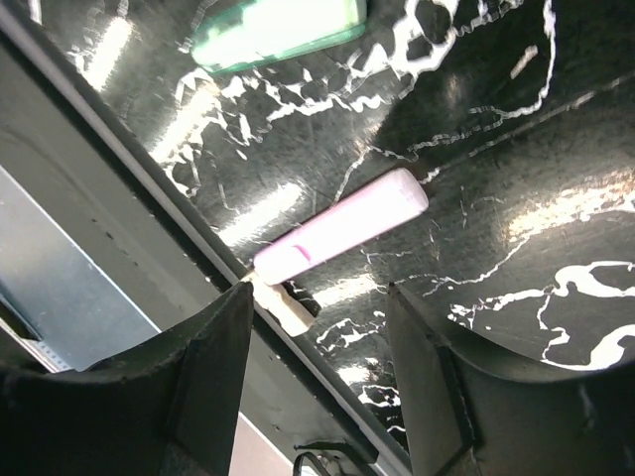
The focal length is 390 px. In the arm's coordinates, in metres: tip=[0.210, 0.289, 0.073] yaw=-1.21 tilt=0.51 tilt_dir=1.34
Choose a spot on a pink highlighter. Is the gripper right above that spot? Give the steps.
Pink highlighter: at (391, 200)
Where the gripper would land: (364, 224)
Offset right in the image ~ 0.012 m
Offset up in the image ~ 0.016 m
Image right, in the arm's axes = (cos(yaw), sin(yaw)) = (cos(-1.21), sin(-1.21)) = (0.353, -0.936)
Image up, in the arm's axes = (-sin(yaw), cos(yaw)) = (0.936, 0.353)
Move = offset right * image right + offset up * image up = 0.012 * (0.353, -0.936) + 0.016 * (0.936, 0.353) = (0.019, -0.006) m
Target = tip + move = (0.210, 0.289) + (0.019, -0.006) = (0.229, 0.283) m
Distance to move = sqrt(0.019**2 + (-0.006)**2) = 0.01992 m
Lined up (within 0.02 m)? 0.01992 < 0.02, so yes
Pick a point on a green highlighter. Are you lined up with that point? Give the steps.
Green highlighter: at (259, 32)
Where the gripper would land: (364, 224)
Offset right in the image ~ -0.049 m
Offset up in the image ~ 0.082 m
Image right, in the arm's axes = (cos(yaw), sin(yaw)) = (cos(-1.21), sin(-1.21)) = (0.353, -0.936)
Image up, in the arm's axes = (-sin(yaw), cos(yaw)) = (0.936, 0.353)
Move = offset right * image right + offset up * image up = -0.049 * (0.353, -0.936) + 0.082 * (0.936, 0.353) = (0.059, 0.075) m
Target = tip + move = (0.210, 0.289) + (0.059, 0.075) = (0.269, 0.364) m
Distance to move = sqrt(0.059**2 + 0.075**2) = 0.095 m
Lined up (within 0.02 m)? 0.095 >= 0.02, so no
